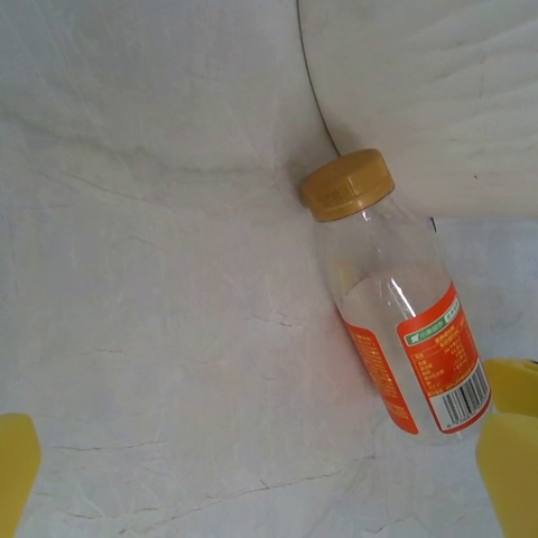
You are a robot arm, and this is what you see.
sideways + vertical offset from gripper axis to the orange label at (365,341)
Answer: Right: 5.7 cm, down: 6.0 cm.
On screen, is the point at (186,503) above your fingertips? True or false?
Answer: False.
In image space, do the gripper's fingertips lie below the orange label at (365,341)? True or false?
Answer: True.
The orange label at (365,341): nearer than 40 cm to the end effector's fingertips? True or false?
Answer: True.
